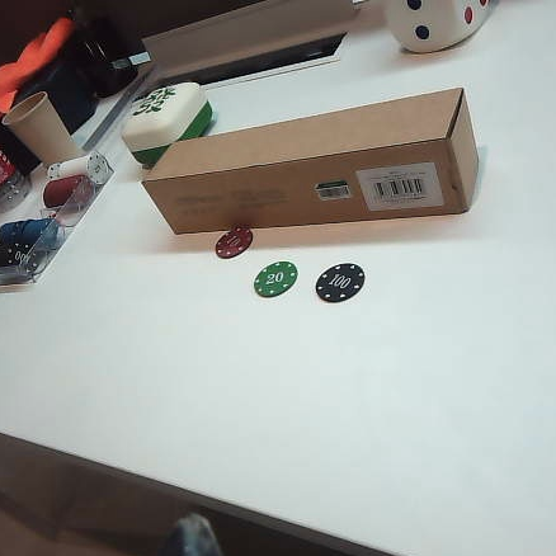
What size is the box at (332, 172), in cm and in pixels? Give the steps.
Real size ≈ 29.4 cm
Endpoints: (156, 205), (475, 147)
Size in pixels = sqrt((475 - 156)^2 + (205 - 147)^2) = 324 px
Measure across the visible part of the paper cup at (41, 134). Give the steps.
Real size ≈ 5.9 cm
Endpoints: (25, 145), (61, 122)
Size in pixels = sqrt((61 - 25)^2 + (145 - 122)^2) = 43 px
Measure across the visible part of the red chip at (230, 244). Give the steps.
Real size ≈ 3.7 cm
Endpoints: (218, 253), (250, 231)
Size in pixels = sqrt((250 - 218)^2 + (253 - 231)^2) = 39 px
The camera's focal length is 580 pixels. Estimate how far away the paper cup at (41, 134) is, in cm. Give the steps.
Depth = focal length * real size / size in pixels = 580 * 5.9 / 43 = 79.6 cm
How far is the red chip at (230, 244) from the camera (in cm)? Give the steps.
Depth = focal length * real size / size in pixels = 580 * 3.7 / 39 = 55.0 cm
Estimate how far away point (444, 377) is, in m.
0.348
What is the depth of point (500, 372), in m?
0.334
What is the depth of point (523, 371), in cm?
32.9
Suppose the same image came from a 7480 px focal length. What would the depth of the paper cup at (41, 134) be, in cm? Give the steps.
Depth = focal length * real size / size in pixels = 7480 * 5.9 / 43 = 1026.3 cm
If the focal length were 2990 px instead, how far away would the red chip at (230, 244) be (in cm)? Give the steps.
Depth = focal length * real size / size in pixels = 2990 * 3.7 / 39 = 283.7 cm
